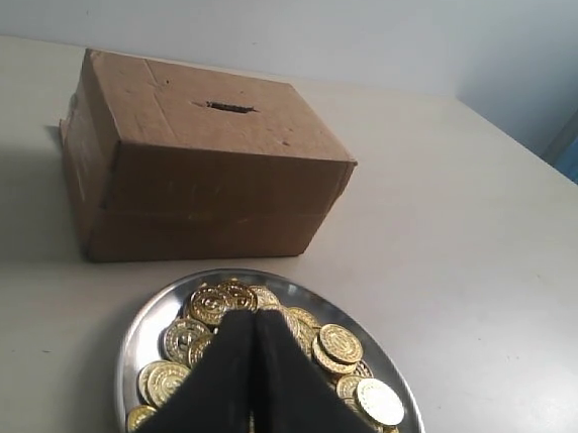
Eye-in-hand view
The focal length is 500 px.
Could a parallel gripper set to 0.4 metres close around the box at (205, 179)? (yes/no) Yes.
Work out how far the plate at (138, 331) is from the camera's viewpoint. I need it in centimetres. Approximately 31.2 centimetres.
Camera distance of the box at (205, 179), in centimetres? Approximately 34.5 centimetres.
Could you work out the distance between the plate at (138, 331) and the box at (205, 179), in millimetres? Approximately 110 millimetres.
